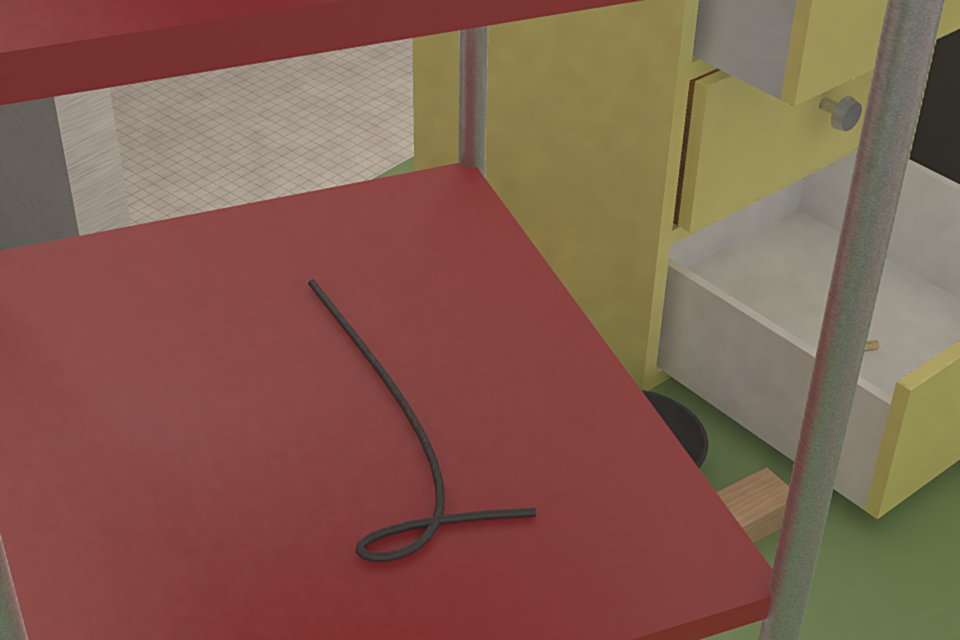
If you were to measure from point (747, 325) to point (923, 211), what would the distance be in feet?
0.899

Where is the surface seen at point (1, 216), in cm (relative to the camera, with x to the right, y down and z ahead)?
(-79.3, -17.2, 241.5)

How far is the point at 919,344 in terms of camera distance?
4.015ft

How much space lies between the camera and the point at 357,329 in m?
0.750

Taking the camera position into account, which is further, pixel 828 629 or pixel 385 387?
pixel 828 629

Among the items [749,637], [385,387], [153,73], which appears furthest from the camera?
[749,637]

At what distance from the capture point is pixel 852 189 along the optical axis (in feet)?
1.605

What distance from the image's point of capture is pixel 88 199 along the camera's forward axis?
88.16 inches

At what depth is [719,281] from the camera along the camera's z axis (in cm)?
129.0

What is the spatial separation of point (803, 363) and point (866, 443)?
72mm

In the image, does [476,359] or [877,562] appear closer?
[476,359]

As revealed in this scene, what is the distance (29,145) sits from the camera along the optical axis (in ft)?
7.315

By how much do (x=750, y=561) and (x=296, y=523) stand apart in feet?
0.650

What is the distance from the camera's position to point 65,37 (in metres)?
0.358

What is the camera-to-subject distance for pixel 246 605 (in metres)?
0.602

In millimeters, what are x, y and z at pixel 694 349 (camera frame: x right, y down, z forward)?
(170, 23, 1153)

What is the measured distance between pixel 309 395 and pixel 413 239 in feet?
0.467

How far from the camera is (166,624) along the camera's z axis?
0.594 meters

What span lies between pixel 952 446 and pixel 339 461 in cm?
59.3

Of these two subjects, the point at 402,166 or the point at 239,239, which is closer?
the point at 239,239

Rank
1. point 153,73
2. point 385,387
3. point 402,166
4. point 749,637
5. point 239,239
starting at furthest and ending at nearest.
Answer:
point 402,166, point 749,637, point 239,239, point 385,387, point 153,73

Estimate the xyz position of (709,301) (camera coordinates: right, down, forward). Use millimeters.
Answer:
(176, -14, 1116)

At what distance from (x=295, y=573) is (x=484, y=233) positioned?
269mm
